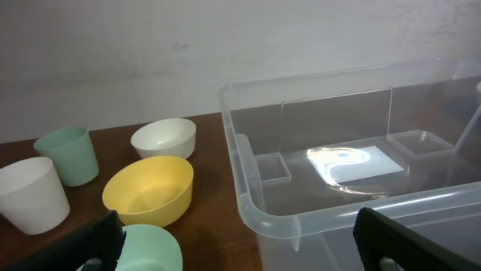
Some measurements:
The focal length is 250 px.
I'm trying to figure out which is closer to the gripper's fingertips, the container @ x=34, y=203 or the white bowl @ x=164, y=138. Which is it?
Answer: the container
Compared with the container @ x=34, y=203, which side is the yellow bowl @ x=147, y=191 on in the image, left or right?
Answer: right
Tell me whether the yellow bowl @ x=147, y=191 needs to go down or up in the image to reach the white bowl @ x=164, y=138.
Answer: up
